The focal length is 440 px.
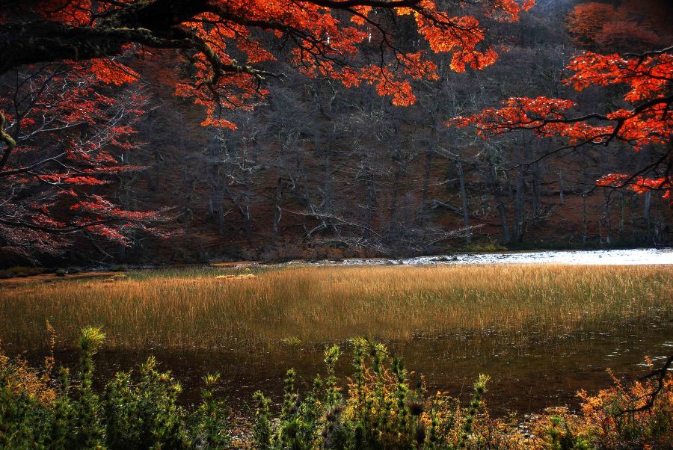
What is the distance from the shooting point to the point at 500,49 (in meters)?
36.6

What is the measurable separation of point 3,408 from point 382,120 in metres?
34.3

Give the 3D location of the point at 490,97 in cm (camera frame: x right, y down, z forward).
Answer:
(1165, -966, 3303)

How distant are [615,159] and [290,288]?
3115 centimetres

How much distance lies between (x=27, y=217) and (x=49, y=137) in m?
7.42

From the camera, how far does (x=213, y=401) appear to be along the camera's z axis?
9.14 feet

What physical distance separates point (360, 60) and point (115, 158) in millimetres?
19447

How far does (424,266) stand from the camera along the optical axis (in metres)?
21.1

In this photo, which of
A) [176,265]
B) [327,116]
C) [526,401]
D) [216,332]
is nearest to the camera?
[526,401]

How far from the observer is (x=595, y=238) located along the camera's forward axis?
102ft

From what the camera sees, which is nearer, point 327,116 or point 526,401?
point 526,401

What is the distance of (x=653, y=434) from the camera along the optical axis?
3.45 m

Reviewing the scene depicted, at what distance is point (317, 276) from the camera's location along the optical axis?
658 inches

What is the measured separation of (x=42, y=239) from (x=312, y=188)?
66.8ft

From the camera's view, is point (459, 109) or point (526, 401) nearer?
point (526, 401)

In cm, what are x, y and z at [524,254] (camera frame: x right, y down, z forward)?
(1168, 183, 2708)

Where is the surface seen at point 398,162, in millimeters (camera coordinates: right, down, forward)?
(4374, -4427, 30906)

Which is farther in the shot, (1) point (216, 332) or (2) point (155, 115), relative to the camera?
(2) point (155, 115)

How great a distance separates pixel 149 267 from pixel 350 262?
38.5 feet

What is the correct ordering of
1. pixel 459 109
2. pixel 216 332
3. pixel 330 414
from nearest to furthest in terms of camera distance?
pixel 330 414, pixel 216 332, pixel 459 109

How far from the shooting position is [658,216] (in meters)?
29.5

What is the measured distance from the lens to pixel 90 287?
1428 centimetres

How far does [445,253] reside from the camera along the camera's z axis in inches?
1174
